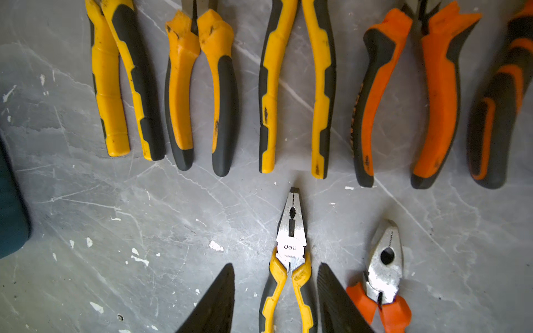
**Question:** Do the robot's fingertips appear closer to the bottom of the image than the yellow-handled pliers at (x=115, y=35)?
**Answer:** yes

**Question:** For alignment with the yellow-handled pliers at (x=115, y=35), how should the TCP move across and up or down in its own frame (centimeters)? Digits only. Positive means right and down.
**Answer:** (-12.0, -10.8)

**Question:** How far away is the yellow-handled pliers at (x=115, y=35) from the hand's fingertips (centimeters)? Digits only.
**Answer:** 19.3

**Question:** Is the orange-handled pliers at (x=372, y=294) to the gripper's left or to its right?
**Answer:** right

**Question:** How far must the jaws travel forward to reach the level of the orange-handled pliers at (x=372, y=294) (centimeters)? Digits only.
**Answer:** 2.3

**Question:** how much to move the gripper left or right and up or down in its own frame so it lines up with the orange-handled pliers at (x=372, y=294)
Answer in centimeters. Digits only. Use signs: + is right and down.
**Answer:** (7.4, 5.2)

